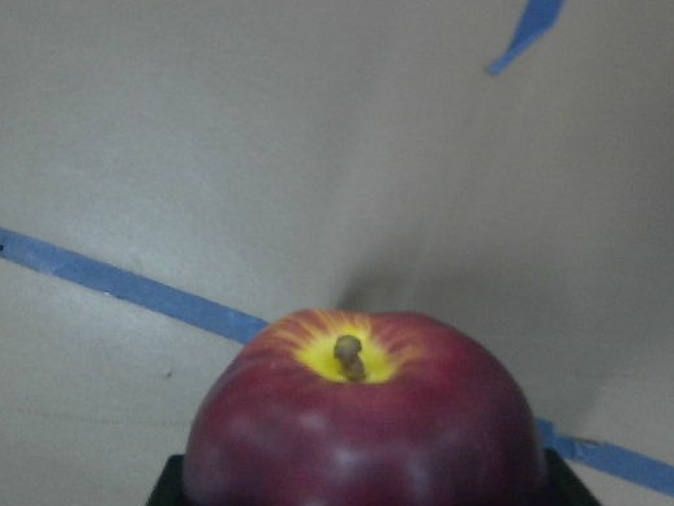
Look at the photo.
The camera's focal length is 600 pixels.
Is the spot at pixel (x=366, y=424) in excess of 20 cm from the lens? No
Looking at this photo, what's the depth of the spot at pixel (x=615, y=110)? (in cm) ~17.7 cm
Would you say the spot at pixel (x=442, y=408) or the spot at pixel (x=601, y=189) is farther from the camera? The spot at pixel (x=601, y=189)
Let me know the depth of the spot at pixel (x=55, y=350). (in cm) ~20.1 cm
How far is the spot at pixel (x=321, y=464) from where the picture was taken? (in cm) ~11.7 cm
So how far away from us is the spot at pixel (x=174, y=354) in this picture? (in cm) ~19.9 cm
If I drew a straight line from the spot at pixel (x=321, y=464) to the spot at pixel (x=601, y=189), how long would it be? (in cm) ~11.9 cm
